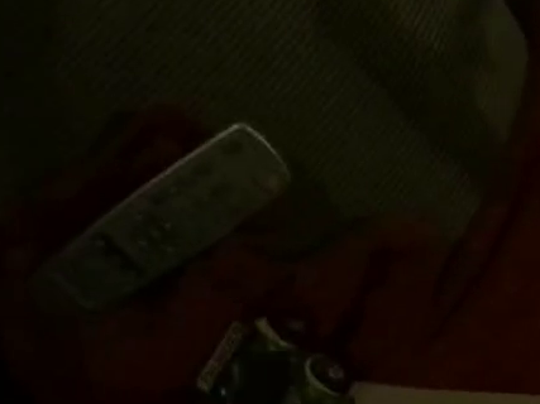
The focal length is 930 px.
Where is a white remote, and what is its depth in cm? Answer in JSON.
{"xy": [185, 210], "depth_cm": 49.2}
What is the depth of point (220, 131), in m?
0.486
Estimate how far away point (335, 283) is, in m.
0.516
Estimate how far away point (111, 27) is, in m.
0.472
